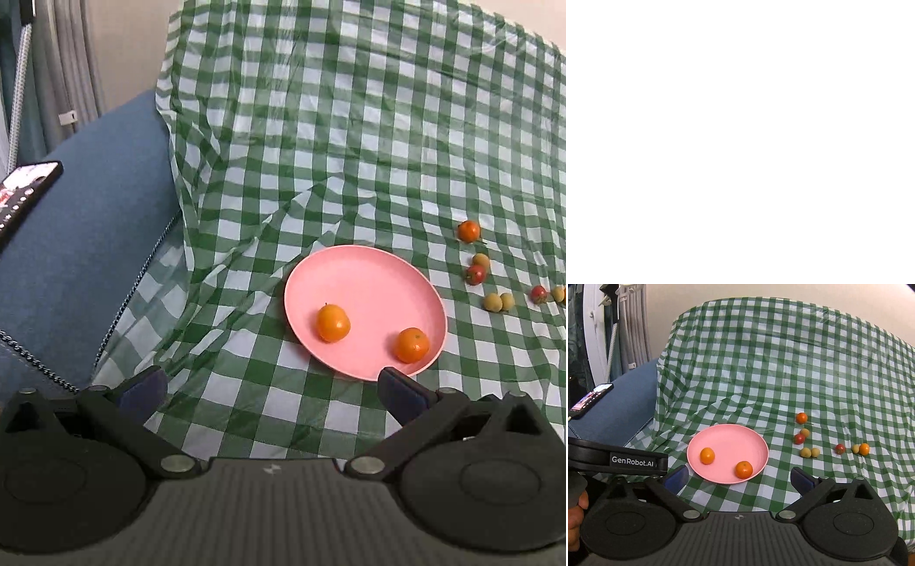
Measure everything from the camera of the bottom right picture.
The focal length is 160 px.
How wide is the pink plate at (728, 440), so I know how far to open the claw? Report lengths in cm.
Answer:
19.5 cm
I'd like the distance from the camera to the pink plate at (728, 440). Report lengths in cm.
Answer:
43.8 cm
